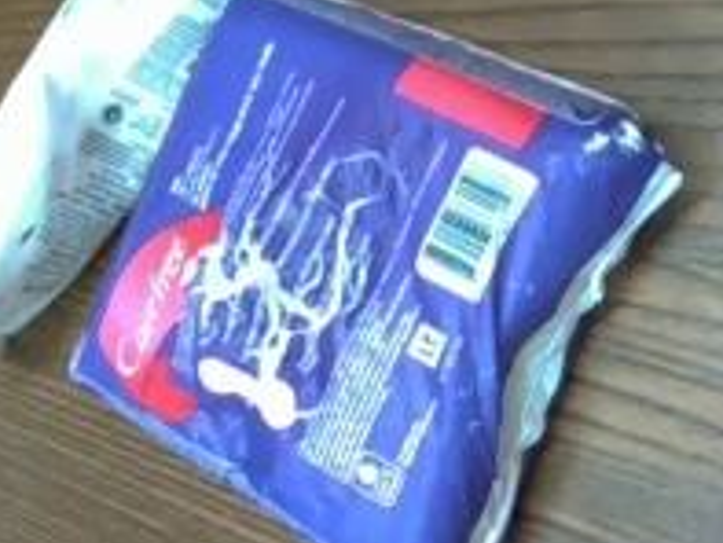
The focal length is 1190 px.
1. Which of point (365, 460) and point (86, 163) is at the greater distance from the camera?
point (86, 163)
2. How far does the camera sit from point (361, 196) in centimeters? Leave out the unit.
29.6
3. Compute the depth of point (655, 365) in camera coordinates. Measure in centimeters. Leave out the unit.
32.0
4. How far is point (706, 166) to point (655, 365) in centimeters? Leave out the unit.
5.3
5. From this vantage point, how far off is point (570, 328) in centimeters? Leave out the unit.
31.3
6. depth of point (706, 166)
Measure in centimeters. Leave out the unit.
31.8
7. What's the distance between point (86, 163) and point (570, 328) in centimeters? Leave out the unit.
16.1
